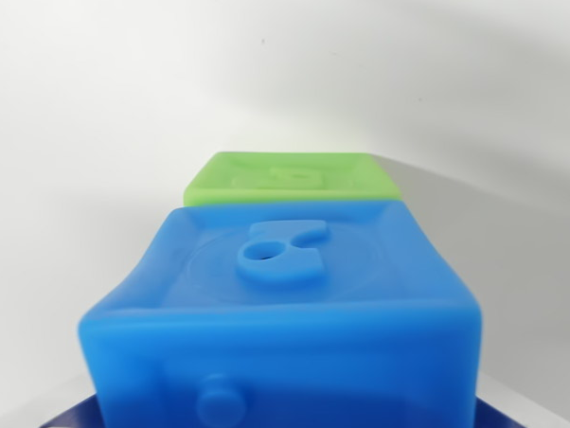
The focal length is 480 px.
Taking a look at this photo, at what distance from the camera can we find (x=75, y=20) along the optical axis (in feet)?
0.505

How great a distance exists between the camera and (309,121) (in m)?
0.161

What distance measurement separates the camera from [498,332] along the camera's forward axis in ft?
0.596

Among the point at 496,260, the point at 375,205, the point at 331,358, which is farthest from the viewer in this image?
the point at 496,260

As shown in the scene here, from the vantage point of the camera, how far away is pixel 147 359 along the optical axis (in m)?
0.073

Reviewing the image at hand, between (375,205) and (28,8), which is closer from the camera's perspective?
(375,205)

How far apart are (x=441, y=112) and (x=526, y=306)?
0.081 metres

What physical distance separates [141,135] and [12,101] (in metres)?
0.043

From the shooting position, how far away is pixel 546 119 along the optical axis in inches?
6.23

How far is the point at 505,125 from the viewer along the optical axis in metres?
0.159

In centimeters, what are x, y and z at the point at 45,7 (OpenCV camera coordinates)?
(-7.5, -6.5, 15.3)

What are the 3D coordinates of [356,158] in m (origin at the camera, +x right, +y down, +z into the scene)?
(0.024, -0.018, 0.157)

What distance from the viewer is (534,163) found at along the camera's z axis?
163mm

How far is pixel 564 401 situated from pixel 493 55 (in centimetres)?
13.8

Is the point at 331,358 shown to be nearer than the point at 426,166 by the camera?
Yes

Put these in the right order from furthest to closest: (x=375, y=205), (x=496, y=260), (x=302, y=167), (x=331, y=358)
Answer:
1. (x=496, y=260)
2. (x=302, y=167)
3. (x=375, y=205)
4. (x=331, y=358)

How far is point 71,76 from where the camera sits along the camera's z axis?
0.521 feet

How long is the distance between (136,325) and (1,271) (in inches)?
5.35

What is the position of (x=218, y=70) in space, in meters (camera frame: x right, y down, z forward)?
(-0.022, -0.047, 0.157)

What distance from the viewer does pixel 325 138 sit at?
0.162 meters

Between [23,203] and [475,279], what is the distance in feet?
0.539

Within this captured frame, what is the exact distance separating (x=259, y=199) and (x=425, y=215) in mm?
78
